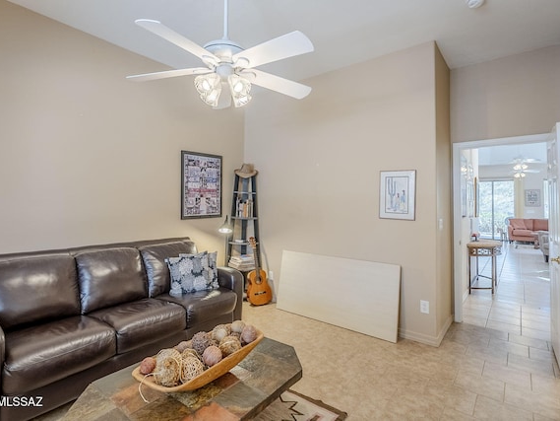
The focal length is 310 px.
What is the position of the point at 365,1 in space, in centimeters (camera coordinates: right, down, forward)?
(66, -161, 243)

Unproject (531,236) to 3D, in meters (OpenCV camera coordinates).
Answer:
(7.61, 0.78, 9.64)

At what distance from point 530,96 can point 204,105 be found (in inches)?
140

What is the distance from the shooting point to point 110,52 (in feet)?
10.1

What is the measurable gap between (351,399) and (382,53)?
320cm

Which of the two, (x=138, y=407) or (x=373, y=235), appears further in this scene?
(x=373, y=235)

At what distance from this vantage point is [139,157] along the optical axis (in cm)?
333

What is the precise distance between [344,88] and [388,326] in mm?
2629

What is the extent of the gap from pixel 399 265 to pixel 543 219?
10204 millimetres

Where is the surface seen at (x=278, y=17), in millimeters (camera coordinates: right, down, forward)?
(-19, -1620, 2618)

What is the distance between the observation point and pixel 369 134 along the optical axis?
342 cm

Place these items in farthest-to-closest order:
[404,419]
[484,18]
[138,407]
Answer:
[484,18]
[404,419]
[138,407]

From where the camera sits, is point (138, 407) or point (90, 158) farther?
point (90, 158)

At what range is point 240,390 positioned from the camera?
151cm

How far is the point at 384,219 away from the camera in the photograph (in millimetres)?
3335

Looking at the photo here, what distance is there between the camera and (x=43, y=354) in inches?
71.2

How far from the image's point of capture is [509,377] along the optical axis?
2502 mm

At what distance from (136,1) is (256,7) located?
3.10 ft

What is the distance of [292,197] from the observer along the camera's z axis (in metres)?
4.08

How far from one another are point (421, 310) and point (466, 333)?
654 millimetres

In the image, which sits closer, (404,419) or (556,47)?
(404,419)

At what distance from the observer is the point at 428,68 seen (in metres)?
3.05

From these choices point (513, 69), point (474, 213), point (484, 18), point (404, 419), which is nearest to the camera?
point (404, 419)
